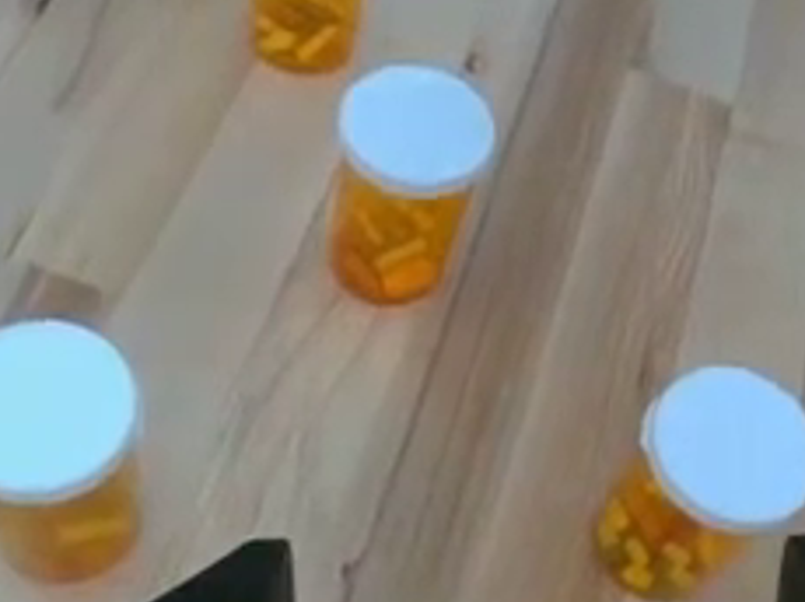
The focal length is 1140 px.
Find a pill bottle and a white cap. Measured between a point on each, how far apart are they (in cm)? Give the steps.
Pill bottle: at (722, 481), depth ≈ 28.3 cm
White cap: at (36, 411), depth ≈ 25.9 cm
Difference across the image ≈ 16.4 cm
Depth difference = 28.3 − 25.9 = 2.4 cm
Total distance = √(difference across the image² + depth difference²) = √(16.4² + 2.4²) = 16.6 cm
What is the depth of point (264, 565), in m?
0.100
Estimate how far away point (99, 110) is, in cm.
39.0
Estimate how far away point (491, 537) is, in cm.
33.7
